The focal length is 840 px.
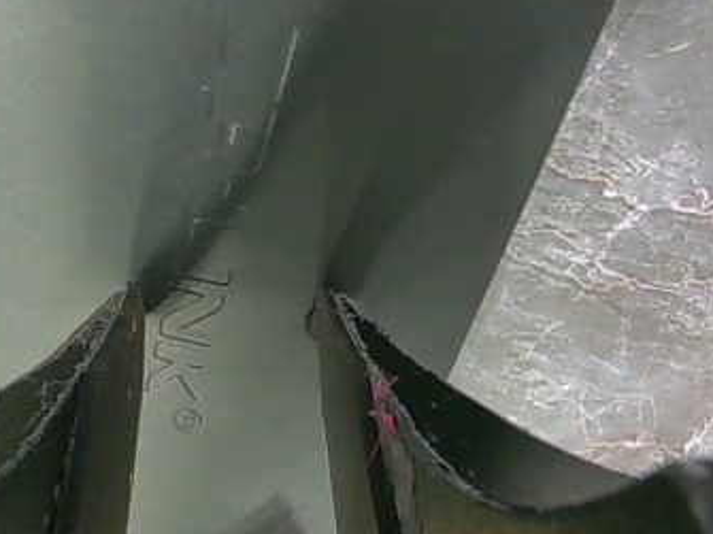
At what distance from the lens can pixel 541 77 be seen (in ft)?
0.437

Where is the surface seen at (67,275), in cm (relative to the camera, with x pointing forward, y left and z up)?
(14.9, 5.3, -0.2)

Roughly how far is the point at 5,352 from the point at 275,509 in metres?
0.066

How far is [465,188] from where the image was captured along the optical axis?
143 millimetres

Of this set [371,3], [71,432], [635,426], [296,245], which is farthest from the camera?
[635,426]

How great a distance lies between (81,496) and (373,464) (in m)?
0.032

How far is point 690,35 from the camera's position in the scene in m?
0.157

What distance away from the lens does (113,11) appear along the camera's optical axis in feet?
0.406

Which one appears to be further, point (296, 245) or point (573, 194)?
point (573, 194)

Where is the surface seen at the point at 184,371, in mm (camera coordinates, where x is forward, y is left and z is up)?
(162, 34, -20)

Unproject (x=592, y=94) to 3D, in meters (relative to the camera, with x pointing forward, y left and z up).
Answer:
(0.162, -0.044, 0.033)

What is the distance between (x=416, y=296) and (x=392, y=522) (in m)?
0.073

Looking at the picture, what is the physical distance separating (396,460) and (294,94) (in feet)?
0.225

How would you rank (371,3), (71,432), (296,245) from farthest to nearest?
(296,245)
(371,3)
(71,432)

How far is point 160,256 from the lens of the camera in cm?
14.8

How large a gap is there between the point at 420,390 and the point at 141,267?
0.221ft

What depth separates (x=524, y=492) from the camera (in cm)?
7.0

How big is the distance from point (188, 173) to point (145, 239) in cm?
1.6

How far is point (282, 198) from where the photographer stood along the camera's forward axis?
0.143 metres

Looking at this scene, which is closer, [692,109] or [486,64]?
[486,64]

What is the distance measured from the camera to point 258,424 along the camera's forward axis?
169mm

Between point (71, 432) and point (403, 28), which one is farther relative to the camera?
point (403, 28)

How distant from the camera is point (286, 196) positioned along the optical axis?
142mm
